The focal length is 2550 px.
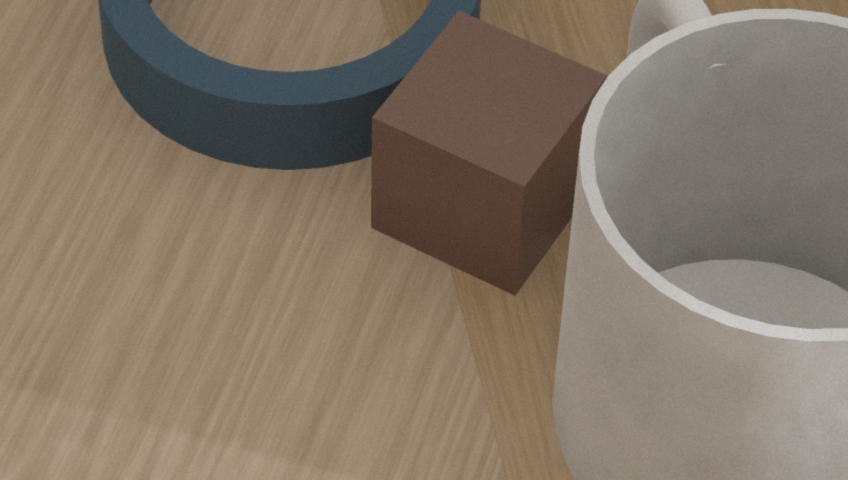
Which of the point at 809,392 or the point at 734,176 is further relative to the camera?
the point at 734,176

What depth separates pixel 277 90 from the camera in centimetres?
61.9

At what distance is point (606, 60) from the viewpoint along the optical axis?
661 millimetres

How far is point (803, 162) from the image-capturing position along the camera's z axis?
58.5 centimetres

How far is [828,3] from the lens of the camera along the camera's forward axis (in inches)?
26.60

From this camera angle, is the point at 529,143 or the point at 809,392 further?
the point at 529,143

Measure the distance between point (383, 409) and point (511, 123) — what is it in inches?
2.86

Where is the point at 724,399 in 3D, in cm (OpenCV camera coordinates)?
(6.1, 3.2, 51.5)

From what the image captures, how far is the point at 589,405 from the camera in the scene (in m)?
0.55

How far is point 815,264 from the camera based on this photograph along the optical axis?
60.9 centimetres

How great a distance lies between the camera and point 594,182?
520 mm

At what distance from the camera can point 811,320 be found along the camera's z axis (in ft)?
1.98

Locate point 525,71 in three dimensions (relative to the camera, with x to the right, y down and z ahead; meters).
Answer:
(0.024, -0.040, 0.602)

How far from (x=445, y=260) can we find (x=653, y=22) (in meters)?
0.08

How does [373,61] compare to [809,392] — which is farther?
[373,61]

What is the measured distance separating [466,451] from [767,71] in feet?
0.36

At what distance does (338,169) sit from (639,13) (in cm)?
9.2
